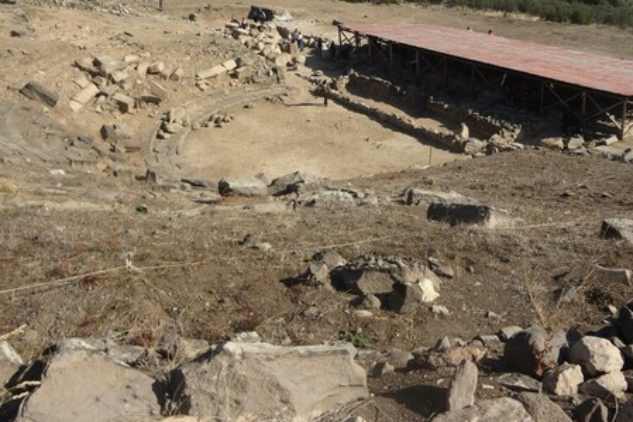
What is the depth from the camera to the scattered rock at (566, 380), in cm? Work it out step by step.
Opposite edges: (543, 380), (584, 380)
Physical size across the view: about 27.1 cm
Apparent size = 584 - 543 = 41 px
Focal length: about 650 px
Depth = focal length * physical size / apparent size = 650 * 27.1 / 41 = 429.6 cm
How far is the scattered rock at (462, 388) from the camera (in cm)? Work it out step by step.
Opposite edges: (467, 358), (459, 410)
Physical size across the view: about 32.4 cm
Apparent size = sqrt((467 - 459)^2 + (410 - 358)^2) = 53 px
Depth = focal length * physical size / apparent size = 650 * 32.4 / 53 = 397.4 cm
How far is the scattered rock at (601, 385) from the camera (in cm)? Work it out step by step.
Opposite edges: (580, 386), (627, 386)
Physical size across the view: about 30.8 cm
Apparent size = 627 - 580 = 47 px
Depth = focal length * physical size / apparent size = 650 * 30.8 / 47 = 426.0 cm
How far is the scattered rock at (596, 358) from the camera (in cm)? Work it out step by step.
Opposite edges: (569, 355), (622, 356)
Physical size across the view: about 36.6 cm
Apparent size = sqrt((622 - 569)^2 + (356 - 355)^2) = 53 px
Depth = focal length * physical size / apparent size = 650 * 36.6 / 53 = 448.9 cm
